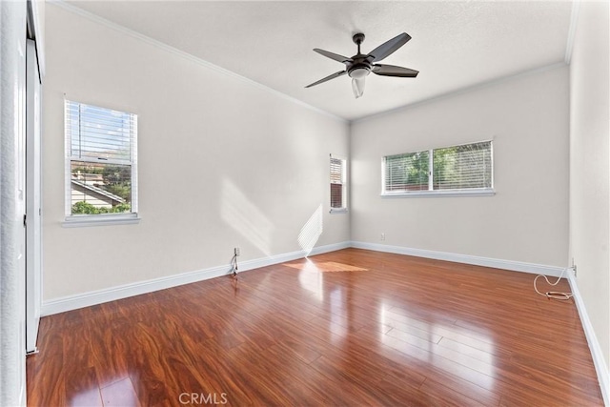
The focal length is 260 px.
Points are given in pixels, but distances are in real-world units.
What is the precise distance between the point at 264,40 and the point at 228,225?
2.41 m

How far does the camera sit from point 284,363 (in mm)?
1708

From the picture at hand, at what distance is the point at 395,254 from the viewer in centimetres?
522

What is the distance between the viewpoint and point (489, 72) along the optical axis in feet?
12.5

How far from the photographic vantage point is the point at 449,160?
462 centimetres

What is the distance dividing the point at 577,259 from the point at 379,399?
2807 mm

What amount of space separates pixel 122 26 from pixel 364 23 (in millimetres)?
2577

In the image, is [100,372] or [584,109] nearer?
[100,372]

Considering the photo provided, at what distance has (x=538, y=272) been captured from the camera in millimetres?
3705

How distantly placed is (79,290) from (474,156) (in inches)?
218

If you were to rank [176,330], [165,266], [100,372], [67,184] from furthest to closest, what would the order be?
[165,266] > [67,184] > [176,330] > [100,372]

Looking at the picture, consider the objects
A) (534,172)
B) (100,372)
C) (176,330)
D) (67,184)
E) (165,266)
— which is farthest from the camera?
(534,172)

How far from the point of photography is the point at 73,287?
101 inches

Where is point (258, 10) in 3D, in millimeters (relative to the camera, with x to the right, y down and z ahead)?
(-450, -1883, 2574)

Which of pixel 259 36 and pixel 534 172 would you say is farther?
pixel 534 172

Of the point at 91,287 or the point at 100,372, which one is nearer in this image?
the point at 100,372

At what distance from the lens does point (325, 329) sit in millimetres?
2154

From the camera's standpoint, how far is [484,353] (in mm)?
1813

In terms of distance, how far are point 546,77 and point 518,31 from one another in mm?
1289

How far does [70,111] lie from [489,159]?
5.46 metres

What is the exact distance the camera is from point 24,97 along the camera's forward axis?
1.29m

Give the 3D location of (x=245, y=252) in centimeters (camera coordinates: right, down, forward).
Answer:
(-91, 74, 404)

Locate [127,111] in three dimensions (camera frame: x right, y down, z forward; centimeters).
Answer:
(-195, -101, 290)
